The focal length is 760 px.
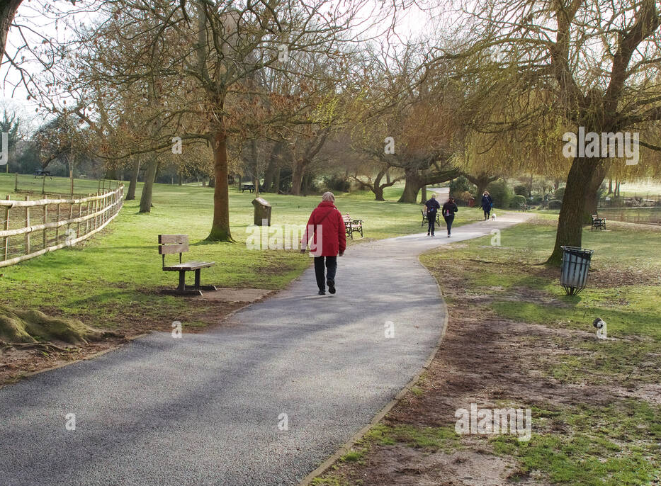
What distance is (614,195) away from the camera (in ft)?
247

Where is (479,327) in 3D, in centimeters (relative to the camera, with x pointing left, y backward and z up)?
(-257, -1326, -147)

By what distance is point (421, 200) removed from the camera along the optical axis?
79701 mm

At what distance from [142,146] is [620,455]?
2041 cm

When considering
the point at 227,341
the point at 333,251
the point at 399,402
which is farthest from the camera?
the point at 333,251

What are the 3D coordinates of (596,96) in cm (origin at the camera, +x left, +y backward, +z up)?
(-616, -1812, 338)

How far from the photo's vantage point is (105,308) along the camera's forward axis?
41.0ft

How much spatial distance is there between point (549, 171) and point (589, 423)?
74.0 ft

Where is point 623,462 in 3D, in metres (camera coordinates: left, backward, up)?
(-2.44, -6.42, -1.83)

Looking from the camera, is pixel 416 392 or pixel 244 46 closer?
pixel 416 392

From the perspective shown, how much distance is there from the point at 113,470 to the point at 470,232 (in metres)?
35.3

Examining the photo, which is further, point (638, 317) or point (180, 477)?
point (638, 317)

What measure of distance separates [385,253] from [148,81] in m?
9.91

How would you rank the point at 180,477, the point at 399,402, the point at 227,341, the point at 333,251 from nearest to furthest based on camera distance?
the point at 180,477
the point at 399,402
the point at 227,341
the point at 333,251

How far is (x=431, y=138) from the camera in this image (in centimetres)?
2064

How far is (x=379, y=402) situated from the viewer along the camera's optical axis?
25.7 feet

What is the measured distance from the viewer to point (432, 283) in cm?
1884

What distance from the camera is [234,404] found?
743 cm

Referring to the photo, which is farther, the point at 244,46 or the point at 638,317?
the point at 244,46

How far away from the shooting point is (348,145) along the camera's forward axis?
226 ft

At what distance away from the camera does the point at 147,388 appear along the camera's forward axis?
25.4ft

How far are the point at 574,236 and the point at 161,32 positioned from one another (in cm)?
1389

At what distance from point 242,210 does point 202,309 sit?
127 feet
